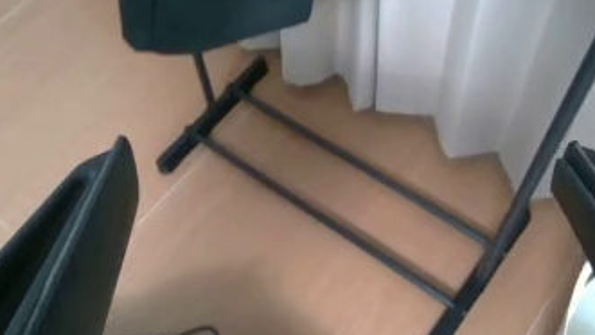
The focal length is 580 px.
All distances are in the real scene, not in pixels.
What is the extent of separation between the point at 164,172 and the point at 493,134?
31.14 inches

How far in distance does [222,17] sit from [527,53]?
0.64 meters

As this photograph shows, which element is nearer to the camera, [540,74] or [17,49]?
[540,74]

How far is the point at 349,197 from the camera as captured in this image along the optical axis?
54.24 inches

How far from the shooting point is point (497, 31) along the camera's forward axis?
1049 mm

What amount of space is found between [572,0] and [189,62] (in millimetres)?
1026

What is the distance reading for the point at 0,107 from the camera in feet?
5.20

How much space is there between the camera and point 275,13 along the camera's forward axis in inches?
30.90

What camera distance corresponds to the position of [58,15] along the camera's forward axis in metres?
1.77

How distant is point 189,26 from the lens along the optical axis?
738mm

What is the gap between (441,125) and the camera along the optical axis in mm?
1361

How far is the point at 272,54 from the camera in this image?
1.62m

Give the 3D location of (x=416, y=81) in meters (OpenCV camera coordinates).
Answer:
(0.269, -0.194, 1.326)

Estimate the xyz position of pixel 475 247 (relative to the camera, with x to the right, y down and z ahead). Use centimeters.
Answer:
(39.9, 18.0, 129.0)

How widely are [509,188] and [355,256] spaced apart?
40.5cm

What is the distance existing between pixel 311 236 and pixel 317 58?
0.45 metres

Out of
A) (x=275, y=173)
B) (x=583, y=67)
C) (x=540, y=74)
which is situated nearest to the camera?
(x=583, y=67)

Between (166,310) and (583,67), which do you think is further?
(166,310)

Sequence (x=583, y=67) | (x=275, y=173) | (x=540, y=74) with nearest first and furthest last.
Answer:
(x=583, y=67) → (x=540, y=74) → (x=275, y=173)

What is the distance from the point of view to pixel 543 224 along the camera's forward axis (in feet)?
4.28

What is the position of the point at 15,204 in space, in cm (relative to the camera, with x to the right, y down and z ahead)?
(-69.4, 9.1, 141.3)

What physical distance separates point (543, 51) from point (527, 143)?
0.23 metres
